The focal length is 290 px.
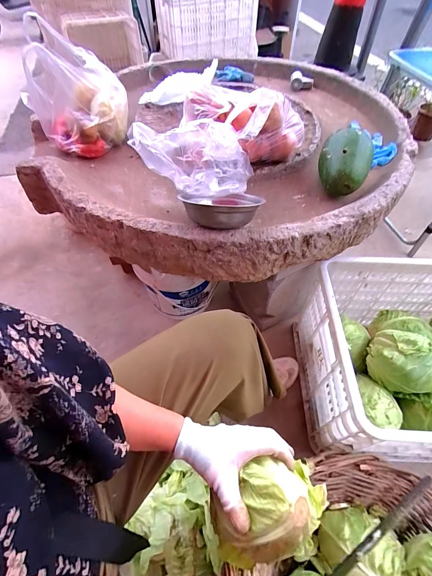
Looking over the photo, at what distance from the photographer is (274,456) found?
358 millimetres

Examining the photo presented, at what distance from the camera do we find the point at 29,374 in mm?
217

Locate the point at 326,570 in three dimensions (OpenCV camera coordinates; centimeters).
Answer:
(21.3, 54.3, 55.0)

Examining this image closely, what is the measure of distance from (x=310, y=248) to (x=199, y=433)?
38.4 cm

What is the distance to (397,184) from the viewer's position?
60.4cm

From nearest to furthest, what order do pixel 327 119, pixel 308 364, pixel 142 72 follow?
pixel 308 364
pixel 327 119
pixel 142 72

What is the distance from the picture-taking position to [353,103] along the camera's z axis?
0.91 meters

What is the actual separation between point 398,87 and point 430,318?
1274 millimetres

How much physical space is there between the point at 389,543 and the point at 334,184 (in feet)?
2.28

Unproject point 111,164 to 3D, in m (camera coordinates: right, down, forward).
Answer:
(-0.317, -0.375, 0.868)

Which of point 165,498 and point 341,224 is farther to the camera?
point 165,498

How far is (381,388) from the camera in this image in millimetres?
700

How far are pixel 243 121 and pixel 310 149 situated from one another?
217mm

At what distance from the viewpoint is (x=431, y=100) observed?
1.57 metres

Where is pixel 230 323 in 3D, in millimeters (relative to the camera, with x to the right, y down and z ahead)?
(23, 56, 457)

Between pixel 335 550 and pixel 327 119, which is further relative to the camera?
pixel 327 119

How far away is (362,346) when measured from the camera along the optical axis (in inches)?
29.65

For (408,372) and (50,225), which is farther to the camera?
(50,225)

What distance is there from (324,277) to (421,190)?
1173 millimetres

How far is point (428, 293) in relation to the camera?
2.734 feet

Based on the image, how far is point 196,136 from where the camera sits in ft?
1.91

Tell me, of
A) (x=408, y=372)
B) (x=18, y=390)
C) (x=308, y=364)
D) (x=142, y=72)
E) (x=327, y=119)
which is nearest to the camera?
(x=18, y=390)

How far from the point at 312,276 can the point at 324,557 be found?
61.8 centimetres
